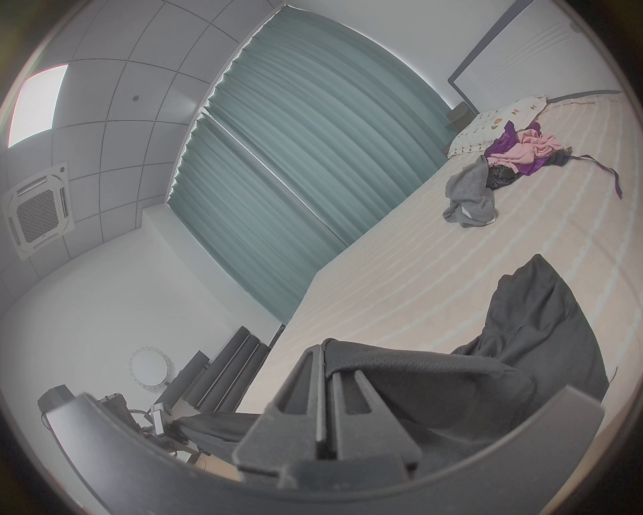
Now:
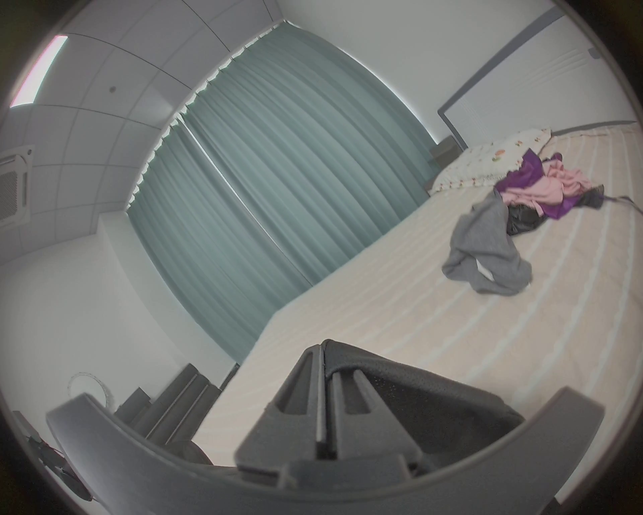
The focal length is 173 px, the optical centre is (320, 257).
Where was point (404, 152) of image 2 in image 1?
[422, 119]
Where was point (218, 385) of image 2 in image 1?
[267, 344]
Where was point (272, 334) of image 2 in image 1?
[318, 285]
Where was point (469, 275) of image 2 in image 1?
[458, 216]
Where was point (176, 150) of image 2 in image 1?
[208, 140]
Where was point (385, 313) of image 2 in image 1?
[405, 249]
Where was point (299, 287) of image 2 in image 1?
[335, 249]
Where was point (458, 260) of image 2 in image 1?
[453, 208]
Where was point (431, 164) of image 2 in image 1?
[448, 128]
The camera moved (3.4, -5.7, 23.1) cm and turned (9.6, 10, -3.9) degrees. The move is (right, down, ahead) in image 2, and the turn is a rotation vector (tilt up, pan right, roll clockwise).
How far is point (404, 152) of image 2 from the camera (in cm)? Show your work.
In image 1: (422, 119)
Lens distortion: too large to triangulate
Estimated depth ≈ 126.1 cm
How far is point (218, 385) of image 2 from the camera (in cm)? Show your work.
In image 1: (267, 344)
Lens distortion: too large to triangulate
Estimated depth ≈ 166.5 cm
